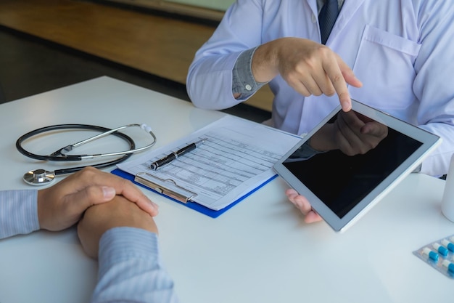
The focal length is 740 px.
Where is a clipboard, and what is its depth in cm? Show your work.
Position in the image: (214, 165)
Edges: (117, 174), (299, 139)
Apparent size = √((299 − 117)² + (174 − 139)²) = 185 px
Actual size ≈ 32.7 cm
Depth = focal length × actual size / apparent size = 740 × 32.7 / 185 = 130.8 cm
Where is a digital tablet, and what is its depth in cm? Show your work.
Position in the image: (353, 161)
Edges: (292, 187), (426, 131)
Apparent size = √((426 − 292)² + (187 − 131)²) = 145 px
Actual size ≈ 22.3 cm
Depth = focal length × actual size / apparent size = 740 × 22.3 / 145 = 113.8 cm
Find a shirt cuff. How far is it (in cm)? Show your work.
Position in the image: (126, 246)
Edges: (98, 251), (157, 241)
Apparent size = √((157 − 98)² + (251 − 241)²) = 60 px
Actual size ≈ 8.2 cm
Depth = focal length × actual size / apparent size = 740 × 8.2 / 60 = 101.1 cm
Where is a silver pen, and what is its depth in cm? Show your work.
Position in the image: (175, 155)
Edges: (150, 168), (207, 139)
Apparent size = √((207 − 150)² + (168 − 139)²) = 64 px
Actual size ≈ 11.3 cm
Depth = focal length × actual size / apparent size = 740 × 11.3 / 64 = 130.7 cm
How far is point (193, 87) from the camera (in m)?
1.588
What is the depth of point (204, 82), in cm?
156.1
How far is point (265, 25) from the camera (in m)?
1.632
